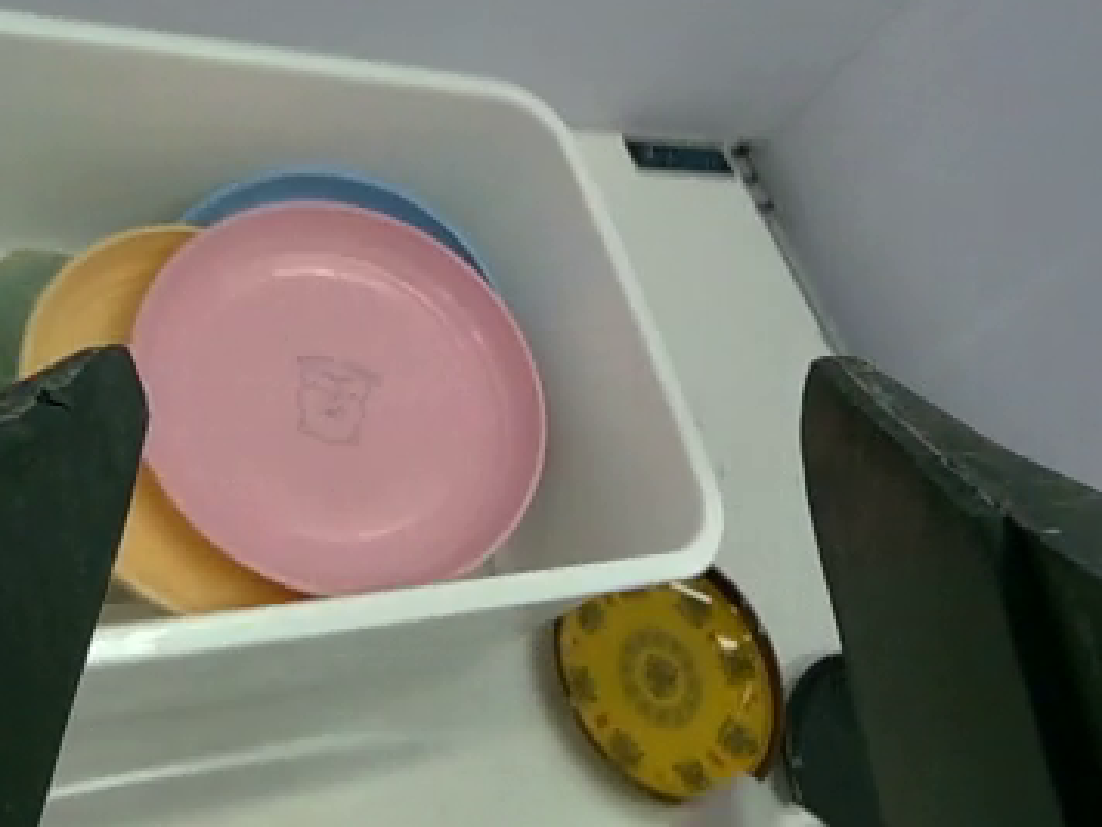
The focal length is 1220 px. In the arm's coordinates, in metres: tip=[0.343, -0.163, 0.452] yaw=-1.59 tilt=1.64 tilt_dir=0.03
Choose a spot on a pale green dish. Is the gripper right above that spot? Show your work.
Pale green dish: pixel (4, 311)
Where the gripper would land: below the picture
Gap right in the picture ≈ -0.052 m
Gap up in the picture ≈ 0.258 m
Picture right, in the arm's axes = (cos(yaw), sin(yaw)) = (cos(-1.59), sin(-1.59)) = (-0.019, -1.000)
Picture up, in the arm's axes = (-sin(yaw), cos(yaw)) = (1.000, -0.019)
Move = gap right × picture right + gap up × picture up = -0.052 × (-0.019, -1.000) + 0.258 × (1.000, -0.019) = (0.259, 0.047) m
Goal = tip + move = (0.343, -0.163) + (0.259, 0.047) = (0.602, -0.116) m
Length of the move = √(0.259² + 0.047²) = 0.263 m
Lined up (within 0.02 m)? 0.263 ≥ 0.02, so no
